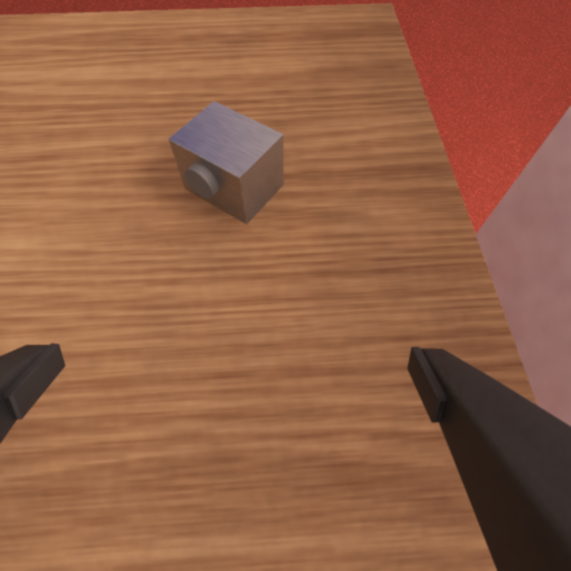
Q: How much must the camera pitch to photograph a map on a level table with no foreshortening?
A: 28°
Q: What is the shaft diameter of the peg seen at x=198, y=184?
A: 1.0 inches
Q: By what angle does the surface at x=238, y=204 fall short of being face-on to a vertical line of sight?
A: 90°
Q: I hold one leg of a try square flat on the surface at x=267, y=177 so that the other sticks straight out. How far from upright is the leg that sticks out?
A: 90°
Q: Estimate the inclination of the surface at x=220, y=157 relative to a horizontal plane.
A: 0°
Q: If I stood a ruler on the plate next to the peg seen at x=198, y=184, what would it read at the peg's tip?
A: 0.3 inches
